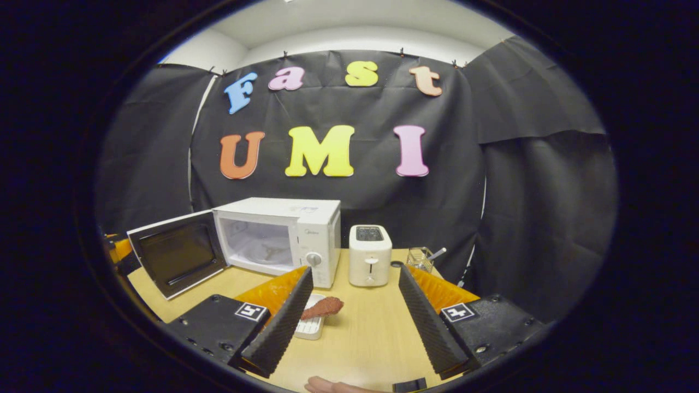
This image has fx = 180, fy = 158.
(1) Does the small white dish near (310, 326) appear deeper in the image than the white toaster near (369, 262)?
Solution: No.
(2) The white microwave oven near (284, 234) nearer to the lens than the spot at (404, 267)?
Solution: No.
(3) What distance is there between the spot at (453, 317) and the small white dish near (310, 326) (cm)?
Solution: About 36.1 cm.
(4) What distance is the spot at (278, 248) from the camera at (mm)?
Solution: About 656 mm.
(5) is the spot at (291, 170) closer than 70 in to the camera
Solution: Yes.
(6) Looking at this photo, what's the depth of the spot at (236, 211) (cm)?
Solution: About 46.3 cm.
